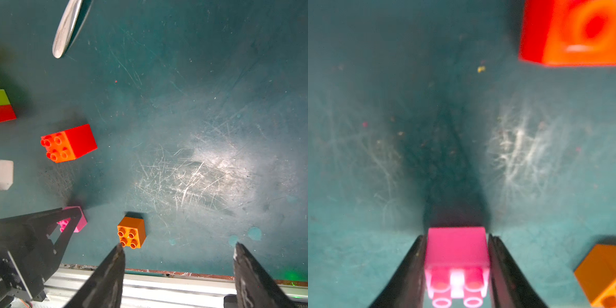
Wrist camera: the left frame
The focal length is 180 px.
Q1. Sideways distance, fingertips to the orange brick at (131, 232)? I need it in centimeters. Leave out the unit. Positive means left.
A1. 5.8

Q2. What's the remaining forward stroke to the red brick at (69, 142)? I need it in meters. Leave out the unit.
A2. 0.127

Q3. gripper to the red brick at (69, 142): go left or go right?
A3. left

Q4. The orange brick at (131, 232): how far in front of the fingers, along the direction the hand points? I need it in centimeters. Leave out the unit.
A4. 10.7

